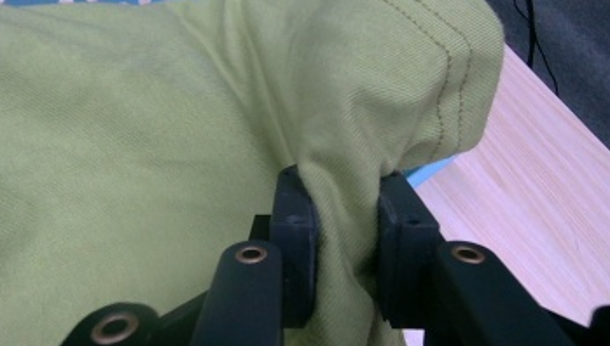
Find the difference in distance from the camera, the spot at pixel x=577, y=102 versus the spot at pixel x=399, y=182. Answer in inches. Format: JSON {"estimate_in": 45.3}
What's the depth to the spot at pixel x=554, y=175? Answer in inches. Format: JSON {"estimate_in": 11.9}
Looking at this photo, what's the depth of the spot at pixel x=551, y=283? Answer in inches. Format: JSON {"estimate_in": 10.4}
Tell me if the spot at pixel x=516, y=172 is nearer to the camera than 20 in. Format: JSON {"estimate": true}
The spot at pixel x=540, y=25 — depth? Answer in inches. Format: JSON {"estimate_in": 53.7}
